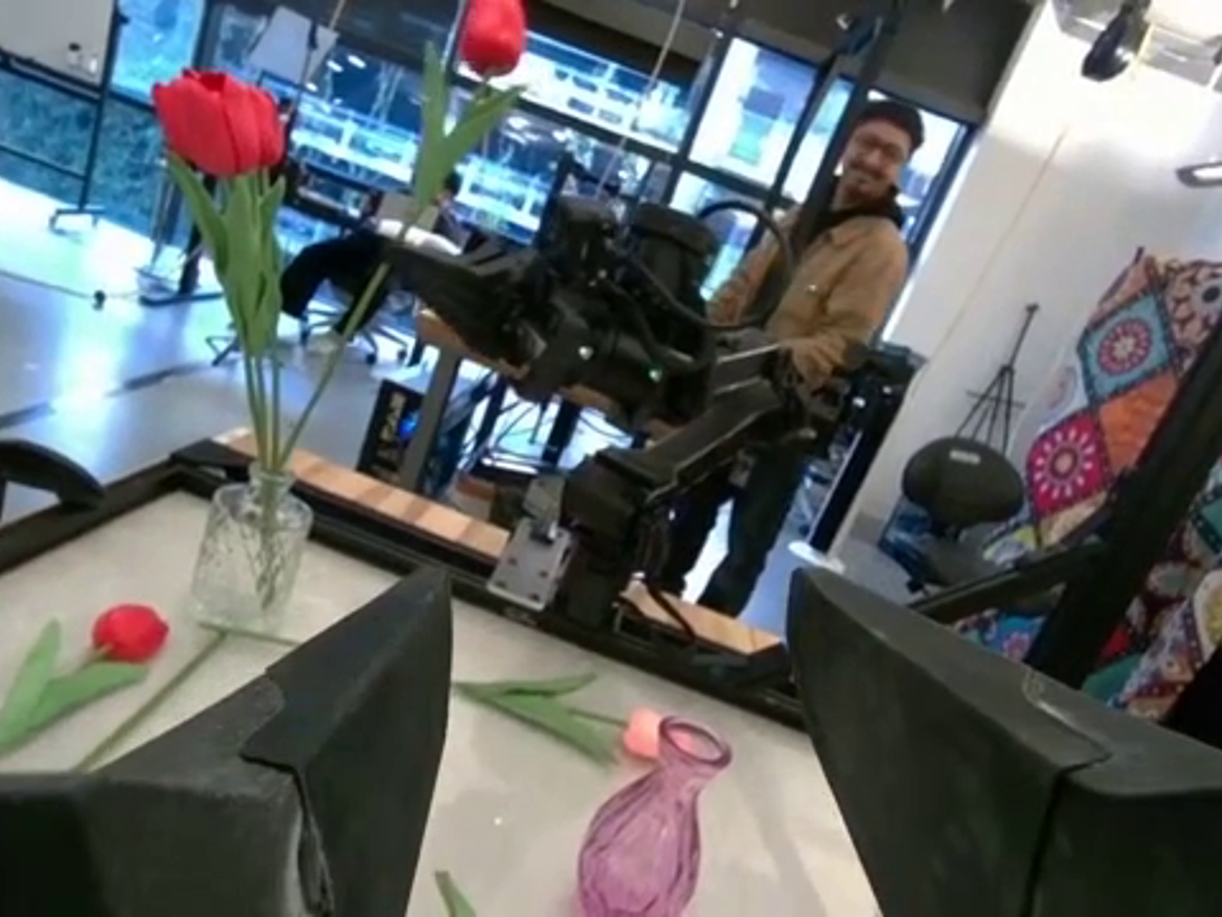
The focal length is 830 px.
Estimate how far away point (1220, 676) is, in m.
2.195
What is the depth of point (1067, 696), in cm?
6.9
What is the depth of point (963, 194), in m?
4.216
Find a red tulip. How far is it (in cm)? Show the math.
Pixel: (217, 113)
Opposite edges: (207, 73), (232, 174)
Apparent size = √((232 − 207)² + (174 − 73)²) = 104 px
Physical size ≈ 4.9 cm
Distance = focal length × physical size / apparent size = 830 × 4.9 / 104 = 39.1 cm
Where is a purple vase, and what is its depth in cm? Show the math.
Pixel: (642, 844)
Opposite edges: (602, 809), (698, 835)
Apparent size = √((698 − 602)² + (835 − 809)²) = 99 px
Physical size ≈ 4.8 cm
Distance = focal length × physical size / apparent size = 830 × 4.8 / 99 = 40.2 cm
